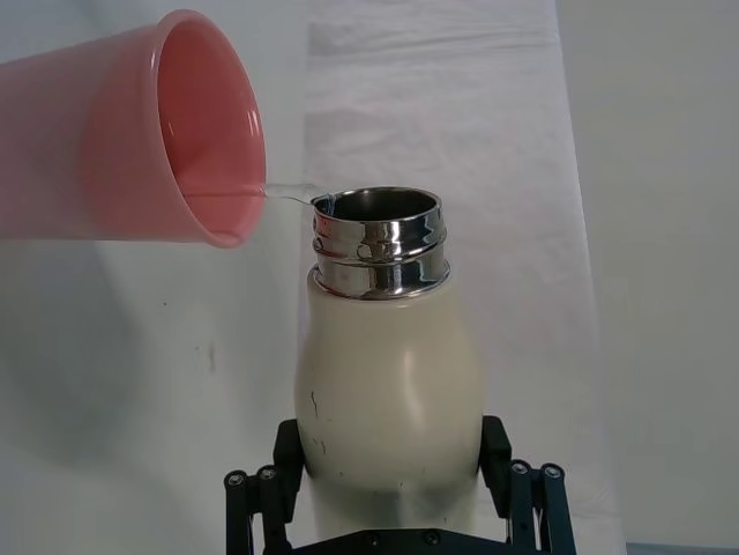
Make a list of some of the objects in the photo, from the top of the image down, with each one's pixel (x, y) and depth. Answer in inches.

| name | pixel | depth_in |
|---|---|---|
| white cloth | [464, 102] | 22.3 |
| pink plastic cup | [148, 133] | 4.3 |
| white cloth | [134, 377] | 8.7 |

